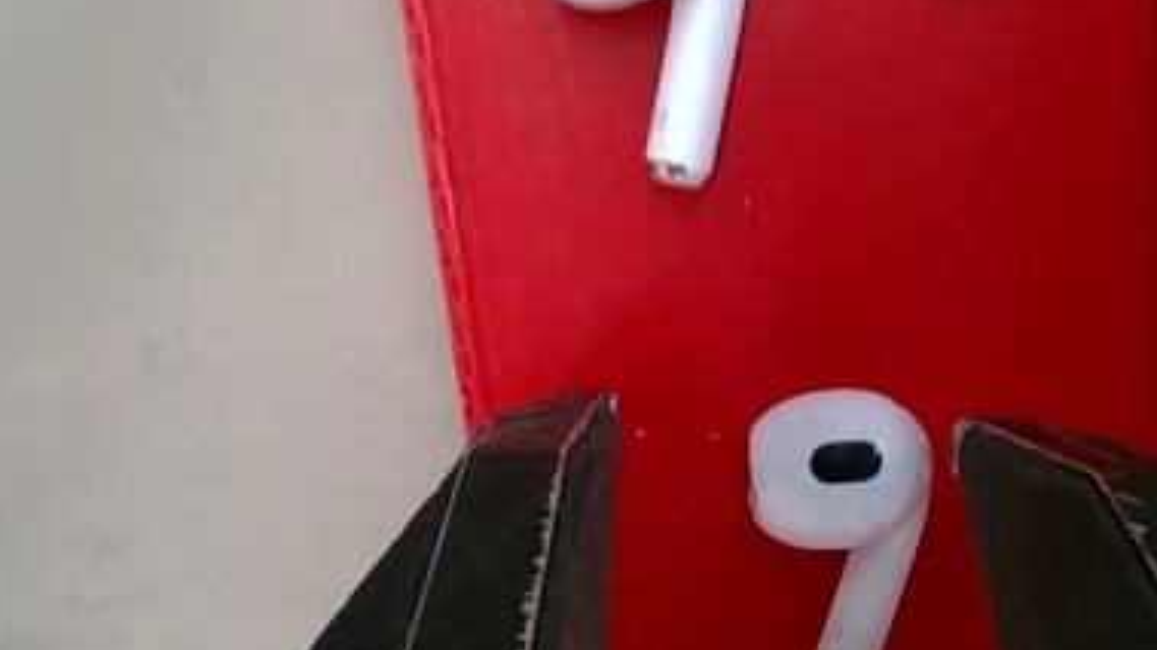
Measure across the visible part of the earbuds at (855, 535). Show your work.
Real span ≈ 1.6 cm
Edges: (767, 535), (920, 535)
Apparent span = 920 - 767 = 153 px
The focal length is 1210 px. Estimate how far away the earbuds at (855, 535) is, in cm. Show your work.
Depth = focal length * real span / apparent span = 1210 * 1.6 / 153 = 12.7 cm
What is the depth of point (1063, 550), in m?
0.083
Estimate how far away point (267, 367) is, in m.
0.119
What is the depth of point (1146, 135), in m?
0.127
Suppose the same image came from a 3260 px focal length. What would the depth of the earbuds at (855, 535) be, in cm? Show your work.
Depth = focal length * real span / apparent span = 3260 * 1.6 / 153 = 34.1 cm
